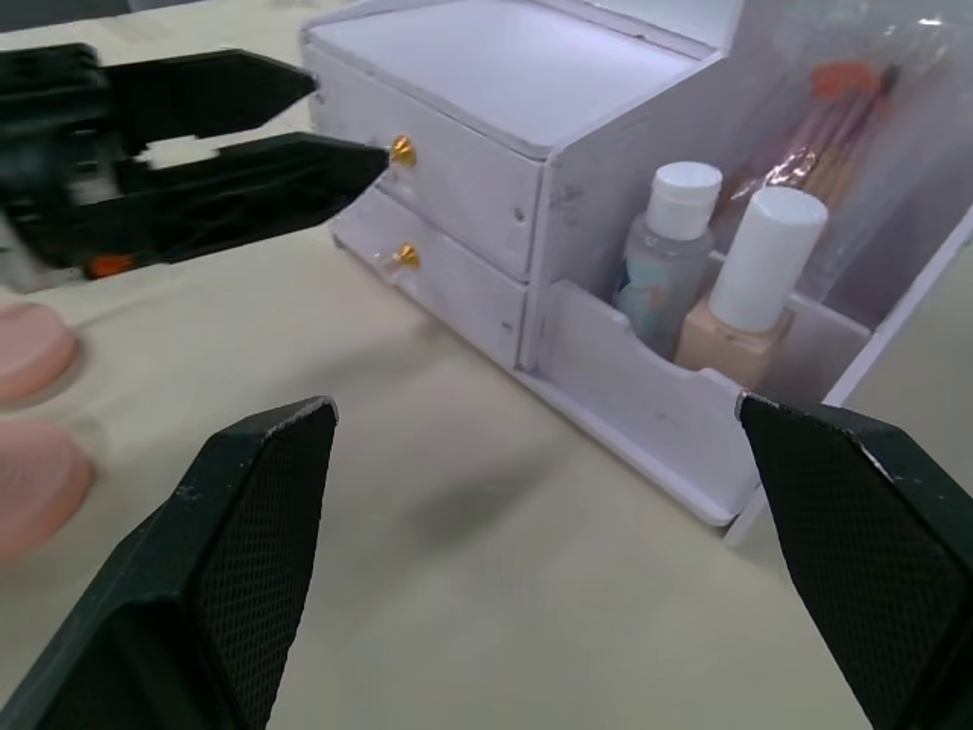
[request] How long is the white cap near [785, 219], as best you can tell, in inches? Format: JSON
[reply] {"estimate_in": 1.9}
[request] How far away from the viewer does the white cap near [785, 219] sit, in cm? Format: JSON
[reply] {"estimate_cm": 18.7}
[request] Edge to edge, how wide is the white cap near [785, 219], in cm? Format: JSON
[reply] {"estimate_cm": 2.3}
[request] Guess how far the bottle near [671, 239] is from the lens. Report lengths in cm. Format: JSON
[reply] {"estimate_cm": 22.1}
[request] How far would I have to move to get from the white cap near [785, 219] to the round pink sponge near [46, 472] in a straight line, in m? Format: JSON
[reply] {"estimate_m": 0.287}
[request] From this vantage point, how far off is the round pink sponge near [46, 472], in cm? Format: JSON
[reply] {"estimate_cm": 23.6}
